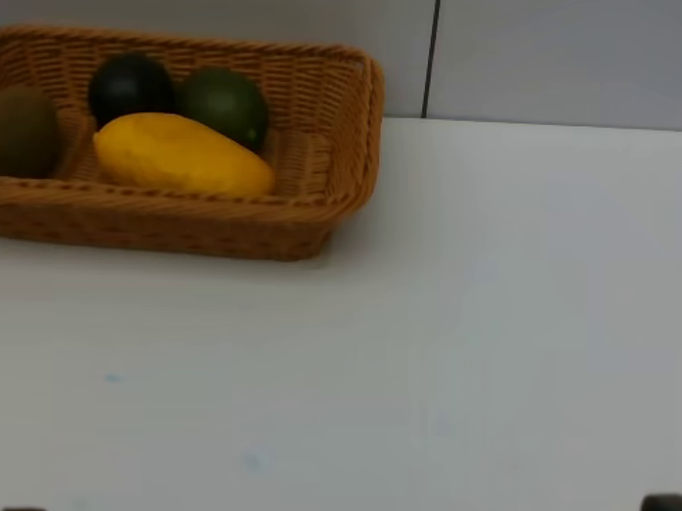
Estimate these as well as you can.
Which side of the yellow mango would you tap to send it toward the middle of the picture, left or right?
=> left
If x-coordinates increased from the right edge toward the left edge, would the yellow mango have a higher x-coordinate than the kiwi?
=> no
Would a sleeve tailored to the orange-tan wicker basket near column 324, row 90 be too loose on the yellow mango?
=> yes
Which should you avoid if you want the larger object, the orange-tan wicker basket near column 324, row 90 or the yellow mango?
=> the yellow mango
Between saying the kiwi is on the photo's right and saying it is on the photo's left, which is the mistake, the first or the second?
=> the first
